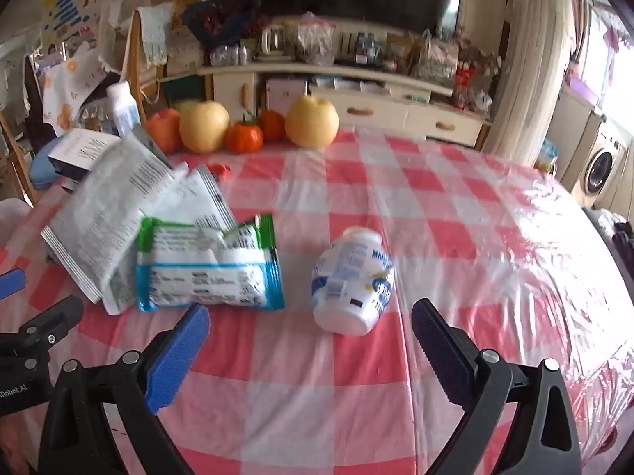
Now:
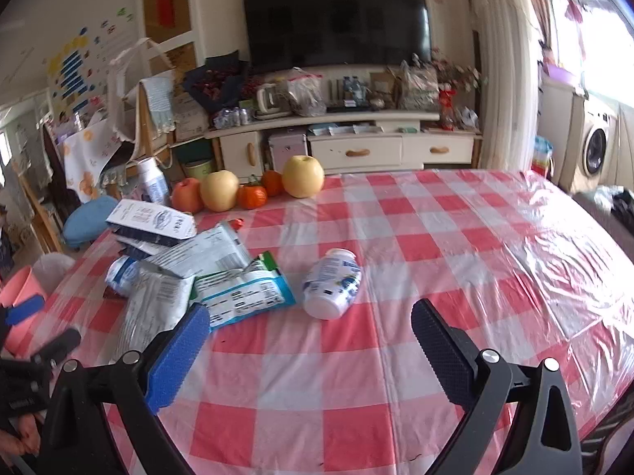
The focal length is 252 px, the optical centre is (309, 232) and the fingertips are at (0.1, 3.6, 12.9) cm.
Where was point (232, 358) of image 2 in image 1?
[204, 382]
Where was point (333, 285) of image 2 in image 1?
[363, 290]
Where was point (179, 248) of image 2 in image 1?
[136, 202]
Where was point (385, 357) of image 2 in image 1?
[417, 395]
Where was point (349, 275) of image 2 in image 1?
[380, 274]
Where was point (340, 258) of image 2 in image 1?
[367, 244]
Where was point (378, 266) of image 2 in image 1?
[409, 258]
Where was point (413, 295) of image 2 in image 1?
[451, 307]
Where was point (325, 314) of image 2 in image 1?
[344, 329]
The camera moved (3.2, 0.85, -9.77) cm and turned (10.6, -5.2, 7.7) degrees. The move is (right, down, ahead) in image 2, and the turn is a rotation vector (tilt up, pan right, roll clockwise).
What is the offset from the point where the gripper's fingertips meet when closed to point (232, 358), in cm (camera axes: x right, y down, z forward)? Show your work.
Match in image 1: (204, 382)
Lens distortion: too large to triangulate
Estimated depth ≈ 21.8 cm
Right of the camera ≈ -7.6 cm
Down from the camera ≈ 12.4 cm
Offset = (right, down, depth) − fingertips = (-7.6, 12.4, 21.8) − (0.1, 3.6, 12.9) = (-7.7, 8.8, 8.9) cm
Is that point where the fingertips would close? no
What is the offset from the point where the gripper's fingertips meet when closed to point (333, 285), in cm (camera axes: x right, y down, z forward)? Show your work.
Match in image 1: (363, 290)
Lens distortion: small
Without the rotation = (363, 290) rotated by (-10.6, 5.2, -7.7) degrees = (403, 334)
Shift in x = 403 − 333 = 70 px
Pixels from centre = 403 − 309 = 94 px
Depth = (focal length × move right − pixels from centre × move ahead) / shift = (252 × 3.2 − 94 × (-9.77)) / 70 = (806.4 − (-918.38)) / 70 = 1724.78 / 70 = 24.6 cm
Right of the camera = (x − centre x) × depth / focal length = (333 − 309) × 24.6 / 252 = 2.3 cm
Down from the camera = (y − centre y) × depth / focal length = (285 − 232) × 24.6 / 252 = 5.2 cm
Offset = (right, down, depth) − fingertips = (2.3, 5.2, 24.6) − (0.1, 3.6, 12.9) = (2.2, 1.6, 11.7) cm
Is that point where the fingertips would close? no
